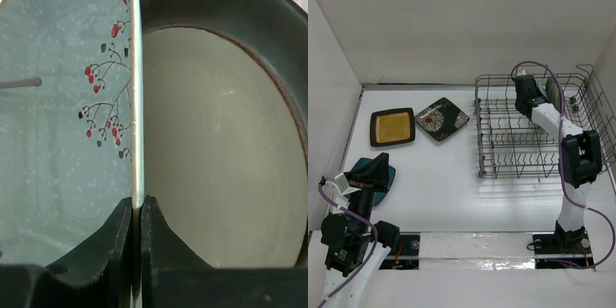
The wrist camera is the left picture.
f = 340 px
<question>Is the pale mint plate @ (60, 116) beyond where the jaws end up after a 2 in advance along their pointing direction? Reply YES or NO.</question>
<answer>YES</answer>
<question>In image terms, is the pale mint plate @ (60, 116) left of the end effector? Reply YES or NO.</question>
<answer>YES</answer>
